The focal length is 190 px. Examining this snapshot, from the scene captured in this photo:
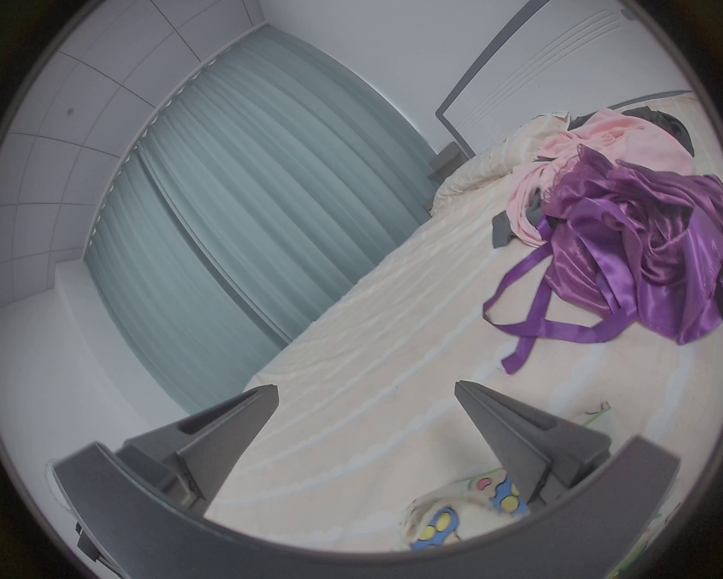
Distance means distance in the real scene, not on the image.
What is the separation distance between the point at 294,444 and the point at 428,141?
68.40 inches

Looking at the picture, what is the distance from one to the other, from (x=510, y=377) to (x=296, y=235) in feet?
4.226

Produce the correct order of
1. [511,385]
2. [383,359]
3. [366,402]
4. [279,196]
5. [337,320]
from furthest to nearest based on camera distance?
[279,196] > [337,320] > [383,359] > [366,402] > [511,385]

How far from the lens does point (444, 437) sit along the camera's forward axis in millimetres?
139

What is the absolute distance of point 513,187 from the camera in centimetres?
25.1

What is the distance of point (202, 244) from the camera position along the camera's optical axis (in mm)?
1153

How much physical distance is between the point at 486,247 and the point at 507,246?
0.177 feet

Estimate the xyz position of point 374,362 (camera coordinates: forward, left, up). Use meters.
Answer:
(0.328, -0.024, -0.125)

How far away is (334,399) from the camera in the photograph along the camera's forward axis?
1.045ft

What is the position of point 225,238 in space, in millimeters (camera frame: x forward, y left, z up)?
(1168, 942, 358)

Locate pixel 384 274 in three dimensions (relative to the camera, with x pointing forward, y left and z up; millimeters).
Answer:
(747, -92, 60)

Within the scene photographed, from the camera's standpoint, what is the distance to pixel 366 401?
0.837ft

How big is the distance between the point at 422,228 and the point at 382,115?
1.048m

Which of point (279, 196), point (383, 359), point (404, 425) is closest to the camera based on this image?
point (404, 425)

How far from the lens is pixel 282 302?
1287 mm

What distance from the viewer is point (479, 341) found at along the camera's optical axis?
196 mm

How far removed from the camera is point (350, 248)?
1.260 meters

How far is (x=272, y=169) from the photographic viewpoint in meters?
1.116

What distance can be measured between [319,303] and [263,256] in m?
0.499

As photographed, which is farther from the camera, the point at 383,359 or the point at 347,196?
the point at 347,196

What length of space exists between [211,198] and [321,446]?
159.5 centimetres

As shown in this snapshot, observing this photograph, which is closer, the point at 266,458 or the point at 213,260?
the point at 266,458

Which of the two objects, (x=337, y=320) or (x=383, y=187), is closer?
(x=337, y=320)
